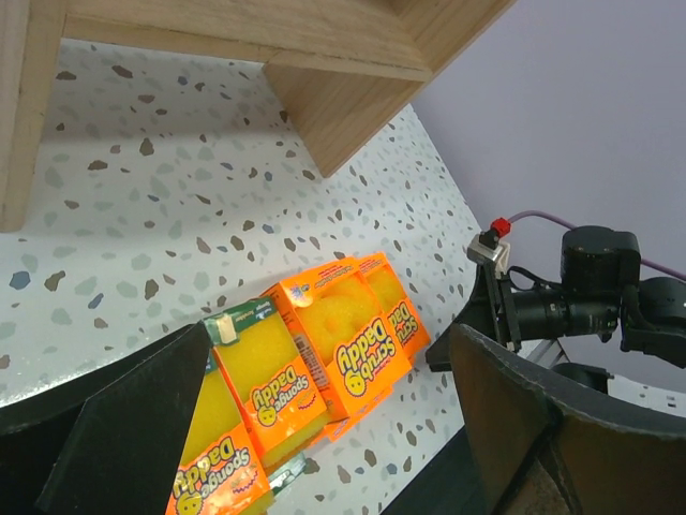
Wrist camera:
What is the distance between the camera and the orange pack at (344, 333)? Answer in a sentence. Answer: It's roughly 39.1 cm from the lens.
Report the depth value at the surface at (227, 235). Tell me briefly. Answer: Roughly 46.0 cm.
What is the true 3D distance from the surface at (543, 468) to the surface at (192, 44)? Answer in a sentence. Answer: It comes to 27.5 cm.
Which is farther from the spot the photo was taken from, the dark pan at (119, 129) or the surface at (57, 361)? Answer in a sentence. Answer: This photo doesn't show any dark pan.
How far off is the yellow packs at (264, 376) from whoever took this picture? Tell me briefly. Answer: 33.9 cm.
